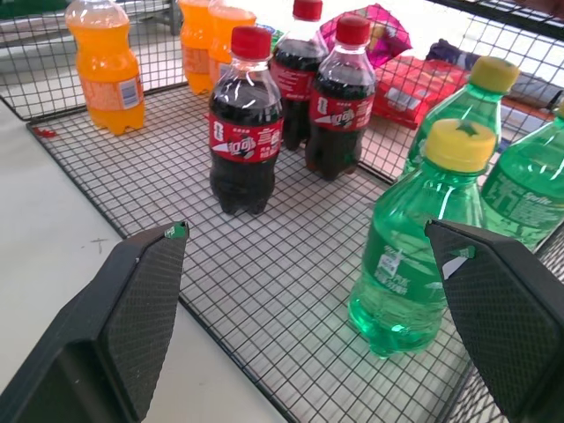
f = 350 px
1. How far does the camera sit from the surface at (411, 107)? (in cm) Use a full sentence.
The surface at (411, 107) sits 47.9cm from the camera.
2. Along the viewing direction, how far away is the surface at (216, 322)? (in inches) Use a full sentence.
Looking through the camera, the surface at (216, 322) is about 9.9in away.
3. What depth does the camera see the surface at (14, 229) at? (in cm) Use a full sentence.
The surface at (14, 229) sits 28.9cm from the camera.
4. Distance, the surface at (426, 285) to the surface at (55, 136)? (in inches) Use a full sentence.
The distance from the surface at (426, 285) to the surface at (55, 136) is 16.4in.
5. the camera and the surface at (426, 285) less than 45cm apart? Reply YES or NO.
YES
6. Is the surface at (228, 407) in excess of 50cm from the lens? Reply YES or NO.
NO
